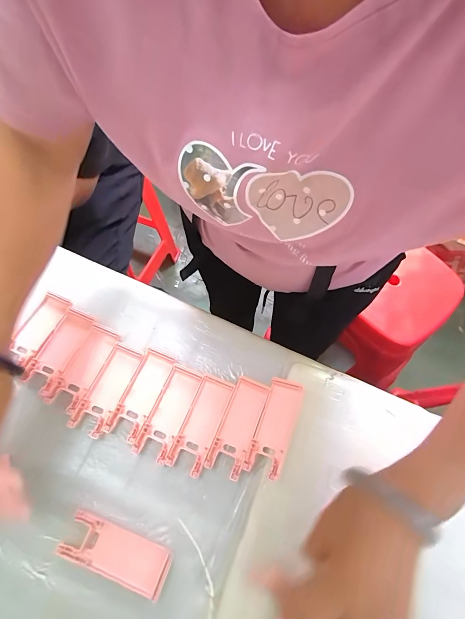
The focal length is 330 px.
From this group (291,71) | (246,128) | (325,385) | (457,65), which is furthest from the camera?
(325,385)

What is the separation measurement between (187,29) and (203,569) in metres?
0.426

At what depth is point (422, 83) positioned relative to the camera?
0.533 feet

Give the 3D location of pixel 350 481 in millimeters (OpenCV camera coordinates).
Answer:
(97, 142, 268)

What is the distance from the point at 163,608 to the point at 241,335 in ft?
0.918

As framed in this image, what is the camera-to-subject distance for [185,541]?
322 mm

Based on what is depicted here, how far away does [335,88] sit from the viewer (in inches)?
7.13

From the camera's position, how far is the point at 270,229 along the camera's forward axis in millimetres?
278

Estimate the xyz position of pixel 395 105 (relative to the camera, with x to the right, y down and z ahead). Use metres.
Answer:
(0.087, -0.109, 0.175)

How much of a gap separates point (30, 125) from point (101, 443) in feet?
1.024

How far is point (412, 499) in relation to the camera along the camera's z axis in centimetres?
24.2

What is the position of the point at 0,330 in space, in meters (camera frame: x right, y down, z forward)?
(-0.208, 0.019, 0.292)

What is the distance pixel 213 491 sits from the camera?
1.125 ft

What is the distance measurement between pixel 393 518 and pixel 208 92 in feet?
1.035

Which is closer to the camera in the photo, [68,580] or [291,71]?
[291,71]

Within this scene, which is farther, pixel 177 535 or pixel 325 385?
pixel 325 385

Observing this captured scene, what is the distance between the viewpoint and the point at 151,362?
0.397 meters

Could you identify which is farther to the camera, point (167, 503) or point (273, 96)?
point (167, 503)

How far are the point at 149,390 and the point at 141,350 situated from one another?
0.052m

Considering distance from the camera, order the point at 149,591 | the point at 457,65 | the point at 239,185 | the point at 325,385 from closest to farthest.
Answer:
the point at 457,65, the point at 239,185, the point at 149,591, the point at 325,385

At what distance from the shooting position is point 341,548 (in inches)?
8.95

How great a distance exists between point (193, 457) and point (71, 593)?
0.161 m

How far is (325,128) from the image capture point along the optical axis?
19.8cm
